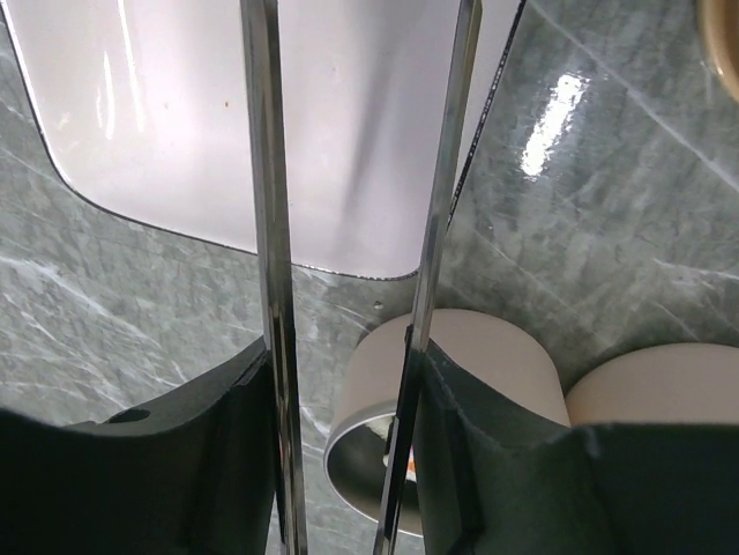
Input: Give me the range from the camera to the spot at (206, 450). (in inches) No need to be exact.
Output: about 3in
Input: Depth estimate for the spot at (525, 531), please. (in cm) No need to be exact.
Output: about 5cm
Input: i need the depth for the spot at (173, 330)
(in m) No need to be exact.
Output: about 0.27m
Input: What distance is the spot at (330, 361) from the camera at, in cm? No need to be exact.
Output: about 26cm
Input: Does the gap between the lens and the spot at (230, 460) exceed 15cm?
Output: no
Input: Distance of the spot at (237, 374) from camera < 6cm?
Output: no
